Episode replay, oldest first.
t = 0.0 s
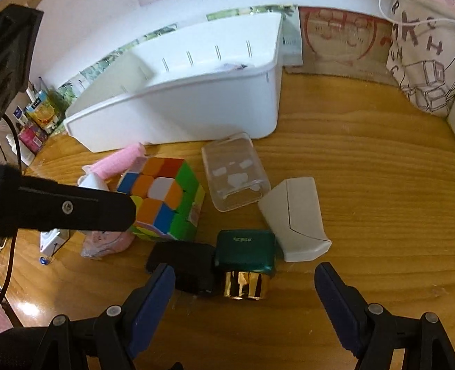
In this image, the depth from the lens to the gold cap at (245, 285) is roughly twelve centimetres.
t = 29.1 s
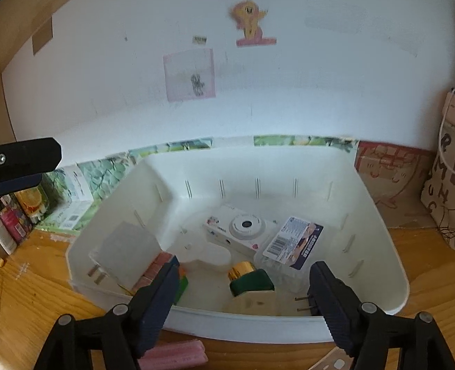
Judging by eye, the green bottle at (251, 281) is eighteen centimetres from the camera.
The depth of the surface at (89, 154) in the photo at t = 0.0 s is thirty-two centimetres.
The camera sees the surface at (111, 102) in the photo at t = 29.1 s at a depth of thirty centimetres.
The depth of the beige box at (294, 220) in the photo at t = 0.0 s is fourteen centimetres.
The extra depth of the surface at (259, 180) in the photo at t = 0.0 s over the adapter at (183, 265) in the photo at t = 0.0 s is two centimetres.
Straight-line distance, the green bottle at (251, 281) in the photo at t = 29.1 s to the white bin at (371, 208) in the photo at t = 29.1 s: thirteen centimetres.
